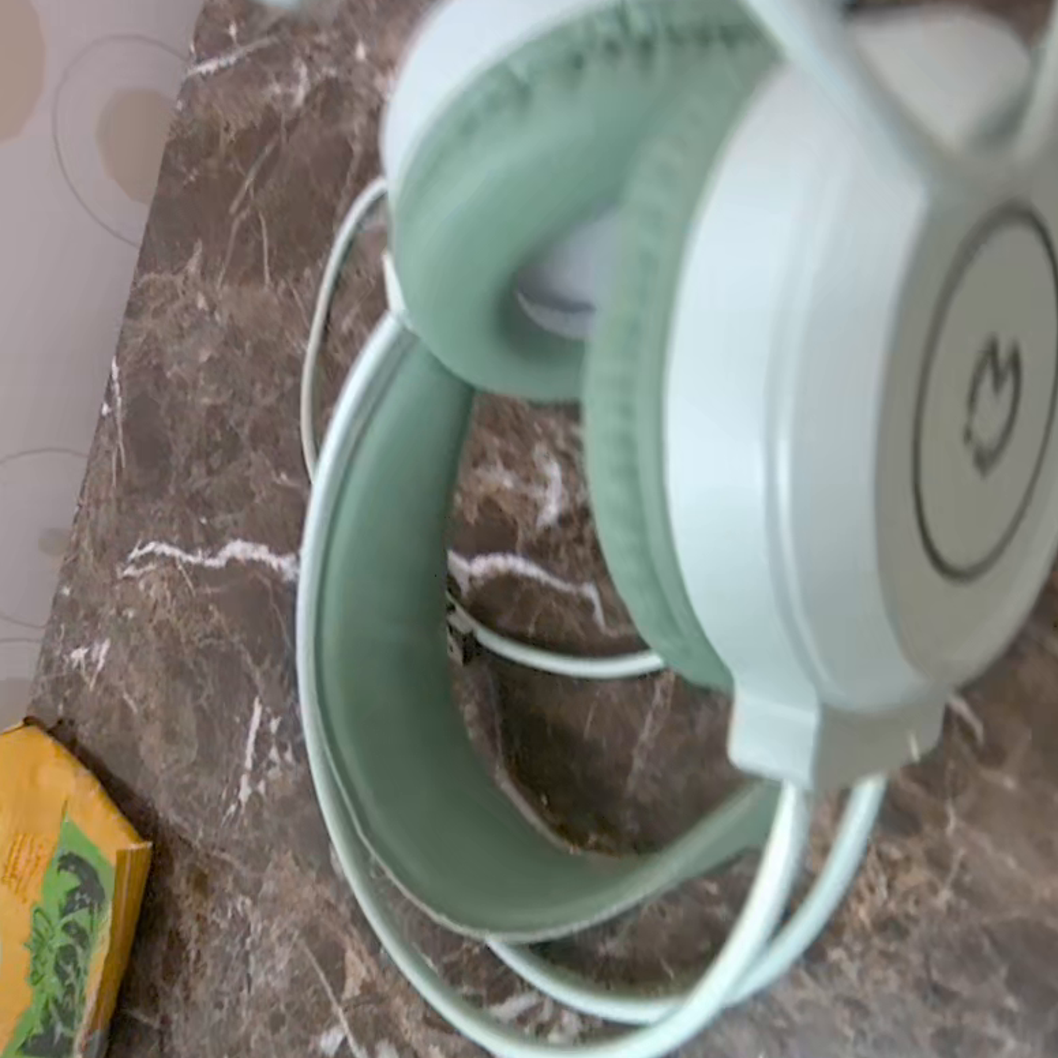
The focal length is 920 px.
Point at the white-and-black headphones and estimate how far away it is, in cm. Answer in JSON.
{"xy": [753, 218], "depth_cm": 11.9}
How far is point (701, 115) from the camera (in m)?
0.128
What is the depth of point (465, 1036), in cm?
26.8
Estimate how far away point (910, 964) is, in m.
0.191
